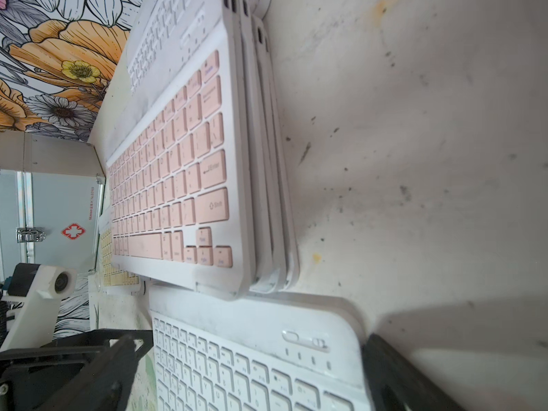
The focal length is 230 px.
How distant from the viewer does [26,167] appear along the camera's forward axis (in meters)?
0.344

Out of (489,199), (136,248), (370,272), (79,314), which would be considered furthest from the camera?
(79,314)

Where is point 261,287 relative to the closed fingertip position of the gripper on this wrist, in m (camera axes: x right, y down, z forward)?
(0.003, -0.015, 0.024)

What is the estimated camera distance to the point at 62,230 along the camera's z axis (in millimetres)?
415

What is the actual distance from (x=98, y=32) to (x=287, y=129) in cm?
39.7

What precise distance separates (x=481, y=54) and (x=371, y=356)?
10.3 cm

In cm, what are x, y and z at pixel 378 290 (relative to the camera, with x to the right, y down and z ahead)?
(4.4, 3.4, 10.2)

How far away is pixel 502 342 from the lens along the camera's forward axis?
7.8 cm

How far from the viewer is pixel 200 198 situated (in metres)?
0.120

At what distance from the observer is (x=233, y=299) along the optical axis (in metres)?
0.103

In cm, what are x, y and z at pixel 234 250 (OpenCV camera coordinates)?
(-1.9, 2.0, 10.3)

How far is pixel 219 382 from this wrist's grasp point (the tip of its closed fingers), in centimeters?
11.2

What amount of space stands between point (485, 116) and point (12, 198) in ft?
1.869

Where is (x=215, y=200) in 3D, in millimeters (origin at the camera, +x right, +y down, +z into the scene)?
(-29, -2, 110)

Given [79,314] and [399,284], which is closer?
[399,284]

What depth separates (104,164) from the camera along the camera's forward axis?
0.434 metres

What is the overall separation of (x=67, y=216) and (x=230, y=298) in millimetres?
494

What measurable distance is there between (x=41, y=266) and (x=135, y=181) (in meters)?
0.146

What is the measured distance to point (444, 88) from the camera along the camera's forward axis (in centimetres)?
8.9

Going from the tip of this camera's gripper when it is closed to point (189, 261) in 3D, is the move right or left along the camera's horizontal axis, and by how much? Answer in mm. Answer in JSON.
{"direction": "left", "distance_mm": 40}

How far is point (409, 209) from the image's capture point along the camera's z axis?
9.5 cm

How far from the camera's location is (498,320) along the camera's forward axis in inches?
3.11

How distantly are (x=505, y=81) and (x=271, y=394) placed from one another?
170mm

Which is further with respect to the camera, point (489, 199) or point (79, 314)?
point (79, 314)

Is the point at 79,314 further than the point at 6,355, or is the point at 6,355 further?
the point at 79,314

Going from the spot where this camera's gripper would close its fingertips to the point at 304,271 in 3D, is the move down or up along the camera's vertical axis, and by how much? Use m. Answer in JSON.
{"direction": "up", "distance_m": 0.021}

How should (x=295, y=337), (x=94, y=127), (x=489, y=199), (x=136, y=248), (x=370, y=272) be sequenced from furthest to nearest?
(x=94, y=127) > (x=136, y=248) > (x=295, y=337) > (x=370, y=272) > (x=489, y=199)
